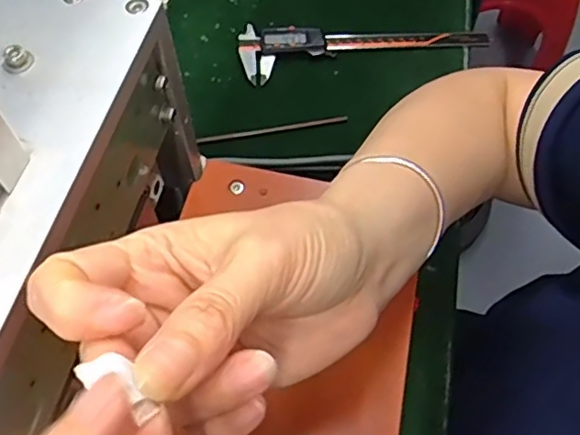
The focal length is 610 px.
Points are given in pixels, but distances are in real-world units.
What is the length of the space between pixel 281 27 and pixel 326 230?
39.2 centimetres

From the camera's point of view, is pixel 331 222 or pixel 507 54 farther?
pixel 507 54

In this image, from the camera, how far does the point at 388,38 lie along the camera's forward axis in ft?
1.841

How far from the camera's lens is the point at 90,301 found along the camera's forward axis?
0.174 meters

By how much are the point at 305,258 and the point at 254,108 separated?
348mm

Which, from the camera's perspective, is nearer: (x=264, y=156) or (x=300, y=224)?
(x=300, y=224)

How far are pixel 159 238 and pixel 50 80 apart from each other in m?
0.086

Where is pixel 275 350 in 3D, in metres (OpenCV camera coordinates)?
(-0.005, 0.046, 0.226)

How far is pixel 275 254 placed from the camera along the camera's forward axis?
0.191m

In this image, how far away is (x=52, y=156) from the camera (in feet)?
0.738

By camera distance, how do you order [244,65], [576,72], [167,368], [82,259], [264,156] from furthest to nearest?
1. [244,65]
2. [264,156]
3. [576,72]
4. [82,259]
5. [167,368]

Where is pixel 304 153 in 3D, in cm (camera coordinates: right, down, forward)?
(1.1, -5.3, 49.8)

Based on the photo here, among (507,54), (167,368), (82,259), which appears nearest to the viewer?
(167,368)

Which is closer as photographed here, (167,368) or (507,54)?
(167,368)

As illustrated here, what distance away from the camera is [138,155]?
0.285 m

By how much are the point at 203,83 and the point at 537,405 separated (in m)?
0.378

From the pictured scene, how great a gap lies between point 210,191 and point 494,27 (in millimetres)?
1433

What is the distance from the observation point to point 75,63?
0.243m

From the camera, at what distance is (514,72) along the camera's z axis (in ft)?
1.247

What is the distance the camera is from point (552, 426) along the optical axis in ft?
0.896

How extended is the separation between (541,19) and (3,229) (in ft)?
3.880

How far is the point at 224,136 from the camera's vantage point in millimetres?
512

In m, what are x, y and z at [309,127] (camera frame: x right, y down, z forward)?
(0.017, -0.078, 0.519)
